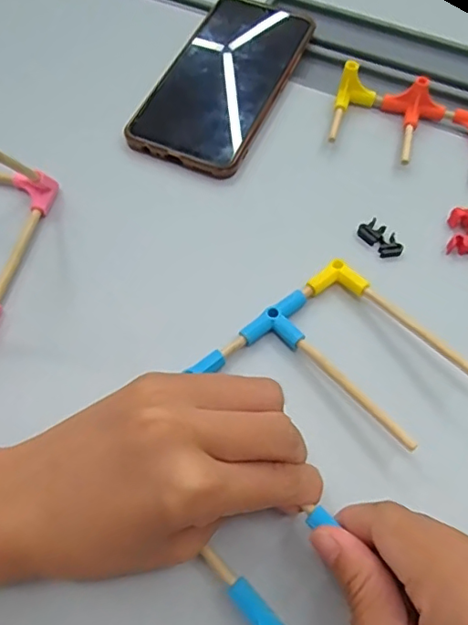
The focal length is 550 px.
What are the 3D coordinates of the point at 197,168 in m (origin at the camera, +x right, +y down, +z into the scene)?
(-0.022, -0.088, 0.336)

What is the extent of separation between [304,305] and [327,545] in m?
0.125

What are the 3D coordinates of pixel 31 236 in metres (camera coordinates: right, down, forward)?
(-0.115, -0.043, 0.310)

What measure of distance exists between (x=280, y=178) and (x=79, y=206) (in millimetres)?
123

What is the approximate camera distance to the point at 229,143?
0.344 meters

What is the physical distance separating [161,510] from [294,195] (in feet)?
0.699

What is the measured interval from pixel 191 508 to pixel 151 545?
0.093 feet

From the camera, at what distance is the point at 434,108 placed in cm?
35.6

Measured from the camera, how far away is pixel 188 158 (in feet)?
1.107

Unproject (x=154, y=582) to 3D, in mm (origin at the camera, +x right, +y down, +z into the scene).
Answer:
(-33, 114, 232)

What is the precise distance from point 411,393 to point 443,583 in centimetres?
12.2

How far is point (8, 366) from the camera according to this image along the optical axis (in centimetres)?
28.3

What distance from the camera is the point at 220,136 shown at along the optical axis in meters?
0.345

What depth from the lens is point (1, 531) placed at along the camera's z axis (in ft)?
0.642

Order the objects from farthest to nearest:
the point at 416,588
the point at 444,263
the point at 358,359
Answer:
1. the point at 444,263
2. the point at 358,359
3. the point at 416,588

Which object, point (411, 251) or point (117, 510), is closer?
point (117, 510)

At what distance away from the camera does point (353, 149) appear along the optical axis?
353mm

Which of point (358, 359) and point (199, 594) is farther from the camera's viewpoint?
point (358, 359)

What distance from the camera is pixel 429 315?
0.298 m

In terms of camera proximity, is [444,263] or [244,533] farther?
[444,263]

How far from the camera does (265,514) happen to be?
0.801ft

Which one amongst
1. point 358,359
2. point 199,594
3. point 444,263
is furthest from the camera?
point 444,263

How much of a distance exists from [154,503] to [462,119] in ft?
1.041
